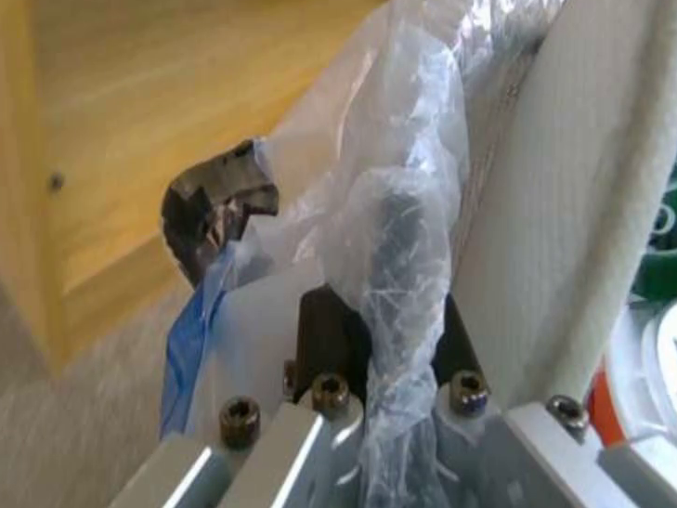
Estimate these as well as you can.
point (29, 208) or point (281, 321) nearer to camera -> point (281, 321)
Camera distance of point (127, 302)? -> approx. 41.4 centimeters
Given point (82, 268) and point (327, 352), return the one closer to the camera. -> point (327, 352)
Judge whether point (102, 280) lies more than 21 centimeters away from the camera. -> yes
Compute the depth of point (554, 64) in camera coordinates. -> approx. 13.9 centimeters
